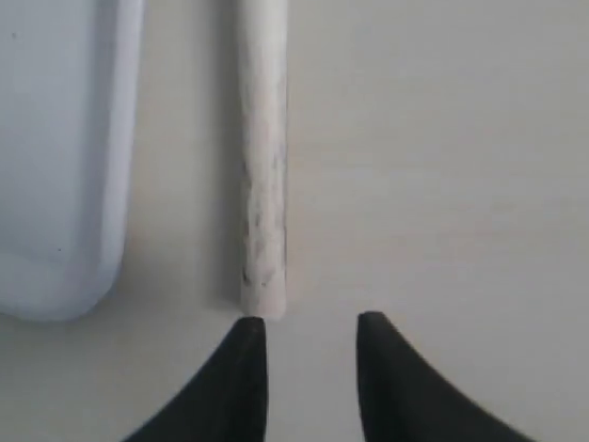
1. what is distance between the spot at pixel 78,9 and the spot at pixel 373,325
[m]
0.135 metres.
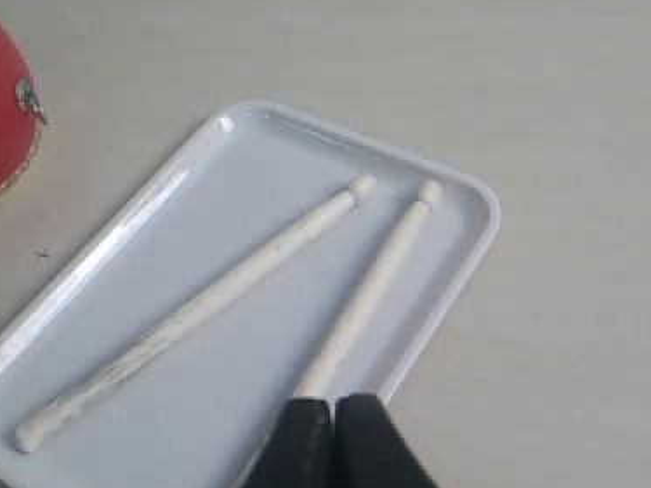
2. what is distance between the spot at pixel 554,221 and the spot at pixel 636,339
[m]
0.081 metres.
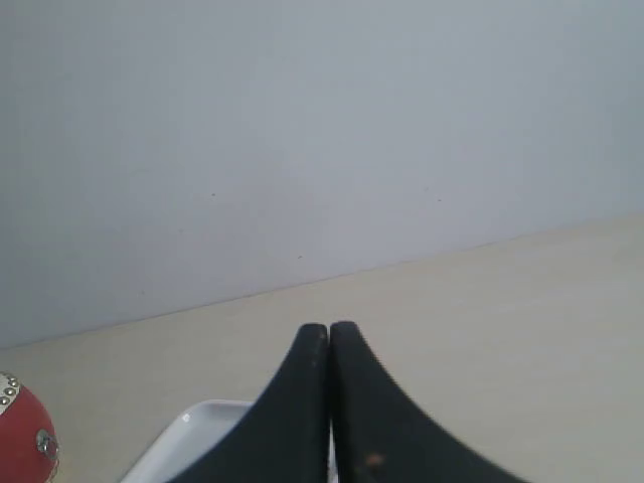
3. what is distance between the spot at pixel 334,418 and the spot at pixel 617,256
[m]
0.623 metres.
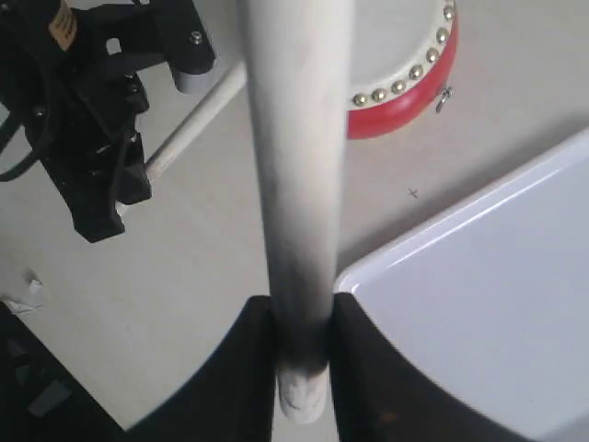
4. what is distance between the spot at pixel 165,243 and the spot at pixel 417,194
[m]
0.226 metres.
